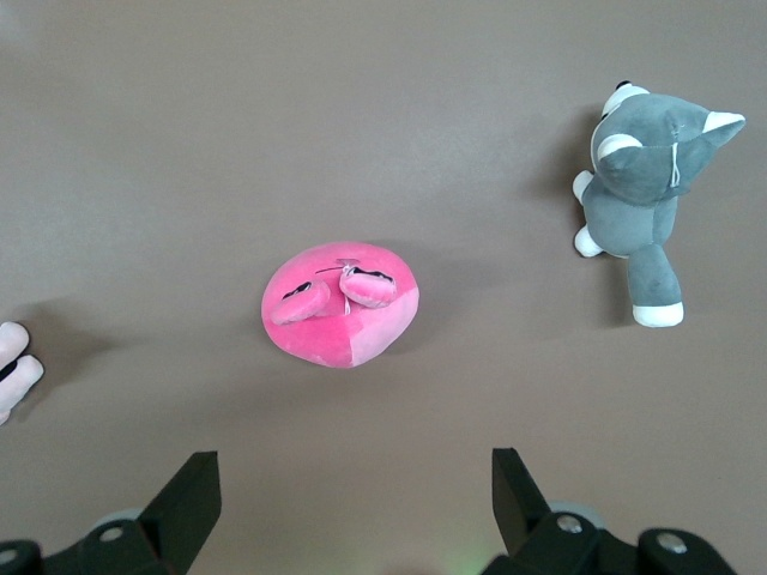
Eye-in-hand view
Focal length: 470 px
Operator: Is the small pale plush at (19, 371)'s center x pixel coordinate less than the pink toy at (337, 304)'s?
1: yes
2: no
Robot: 1
Operator: Would the pink toy at (337, 304) have to move rightward in the image to sit directly above or below the small pale plush at (19, 371)?
1: yes
2: no
Robot: 2
